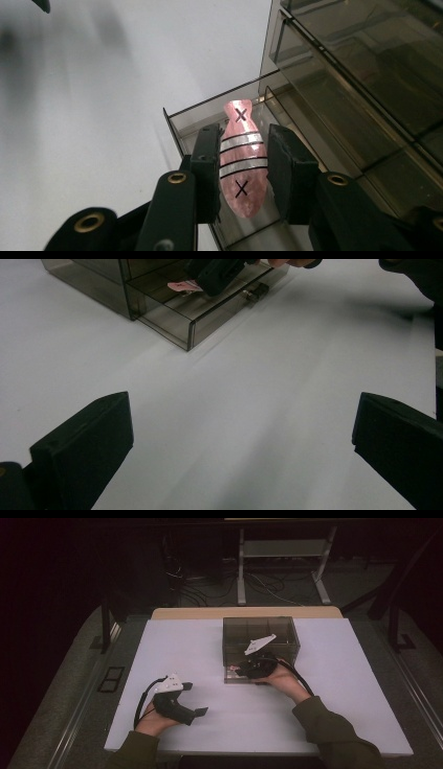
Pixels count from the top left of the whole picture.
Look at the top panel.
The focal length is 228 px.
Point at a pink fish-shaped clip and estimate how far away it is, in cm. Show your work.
Location: (240, 157)
Endpoints: (243, 99), (243, 216)
Size in pixels = 216 - 99 = 117 px
Real size ≈ 4.8 cm
Distance from the camera = focal length · real size / size in pixels = 228 · 4.8 / 117 = 9.4 cm
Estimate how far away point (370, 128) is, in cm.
8.6
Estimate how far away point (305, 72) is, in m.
0.110
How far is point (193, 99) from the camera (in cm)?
17.2
